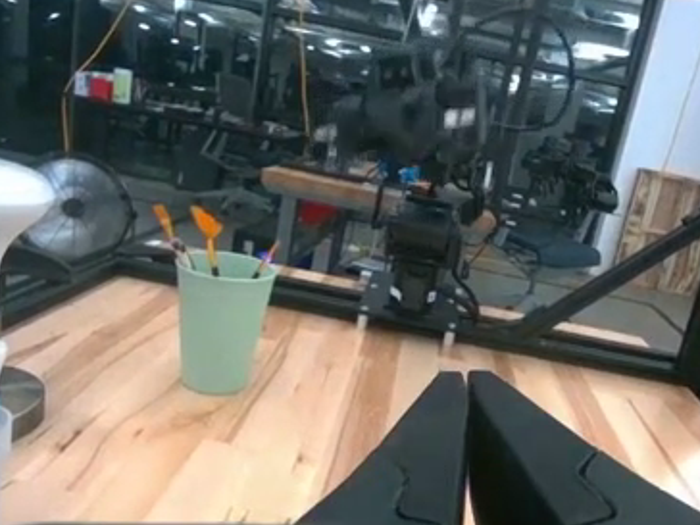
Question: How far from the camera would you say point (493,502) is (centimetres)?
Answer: 8.1 cm

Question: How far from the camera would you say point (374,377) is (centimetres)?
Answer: 61.8 cm

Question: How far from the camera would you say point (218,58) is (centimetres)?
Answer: 413.1 cm

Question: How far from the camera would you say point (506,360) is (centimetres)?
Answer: 71.6 cm

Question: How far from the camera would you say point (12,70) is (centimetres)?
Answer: 411.4 cm

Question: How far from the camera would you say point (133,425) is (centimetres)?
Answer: 47.2 cm

